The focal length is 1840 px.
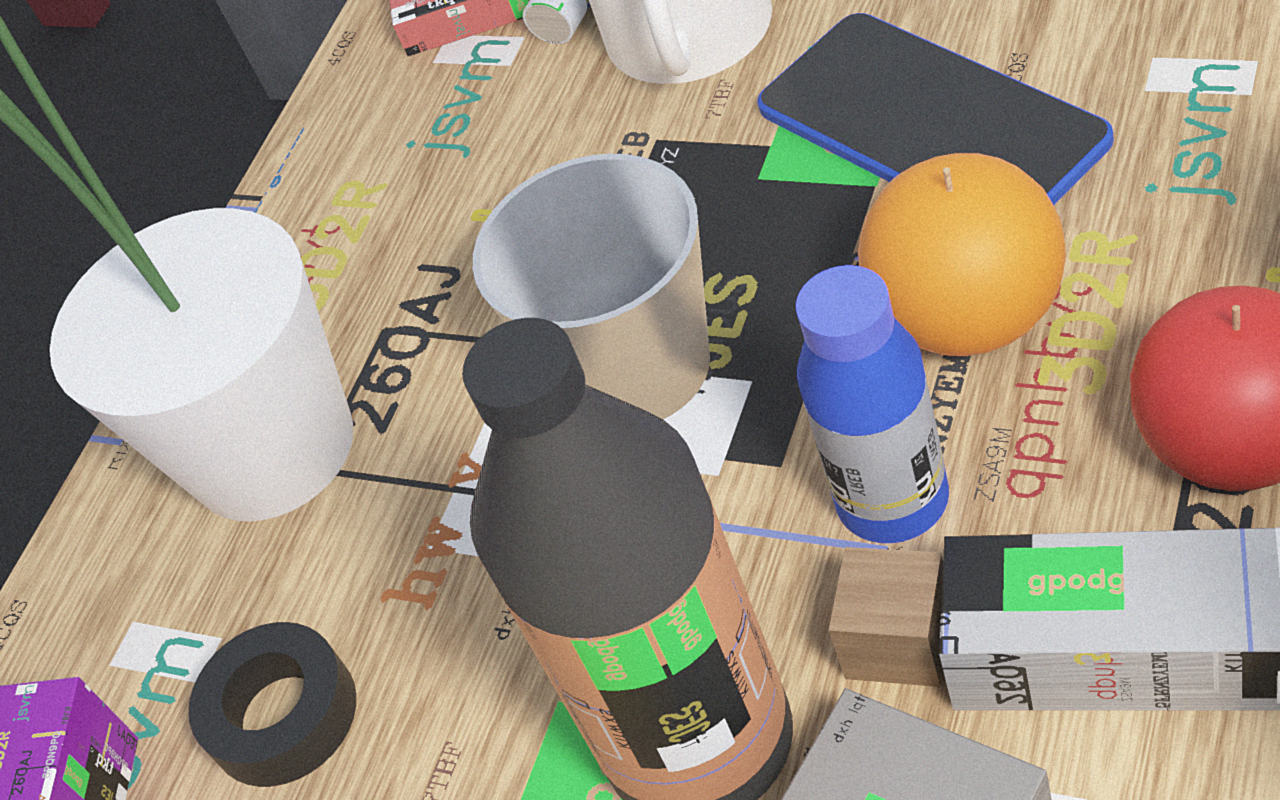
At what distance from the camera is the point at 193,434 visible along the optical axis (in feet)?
2.244

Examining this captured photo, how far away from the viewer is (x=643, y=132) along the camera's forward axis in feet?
2.732

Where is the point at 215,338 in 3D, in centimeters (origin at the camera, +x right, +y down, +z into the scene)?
(-15.8, -2.3, 68.4)

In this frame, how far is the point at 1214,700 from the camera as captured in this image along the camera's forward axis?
58.9 centimetres

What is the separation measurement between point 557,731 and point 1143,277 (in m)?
0.284

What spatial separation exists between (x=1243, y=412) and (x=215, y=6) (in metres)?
2.102

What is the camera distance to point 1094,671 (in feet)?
1.918

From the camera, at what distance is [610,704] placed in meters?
0.554

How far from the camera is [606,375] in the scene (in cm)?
69.1

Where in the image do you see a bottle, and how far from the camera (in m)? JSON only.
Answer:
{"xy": [869, 408], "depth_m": 0.605}

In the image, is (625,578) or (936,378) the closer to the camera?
(625,578)

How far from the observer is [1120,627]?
0.578 meters

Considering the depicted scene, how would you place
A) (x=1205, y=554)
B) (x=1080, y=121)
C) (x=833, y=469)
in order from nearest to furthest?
(x=1205, y=554) → (x=833, y=469) → (x=1080, y=121)

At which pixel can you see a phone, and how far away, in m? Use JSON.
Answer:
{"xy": [927, 108], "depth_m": 0.785}

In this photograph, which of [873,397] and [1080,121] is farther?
[1080,121]

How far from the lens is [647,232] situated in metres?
0.729

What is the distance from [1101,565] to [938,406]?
121mm

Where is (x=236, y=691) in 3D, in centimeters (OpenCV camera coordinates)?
(-15.0, 10.8, 68.4)

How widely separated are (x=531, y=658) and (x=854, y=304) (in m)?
0.185
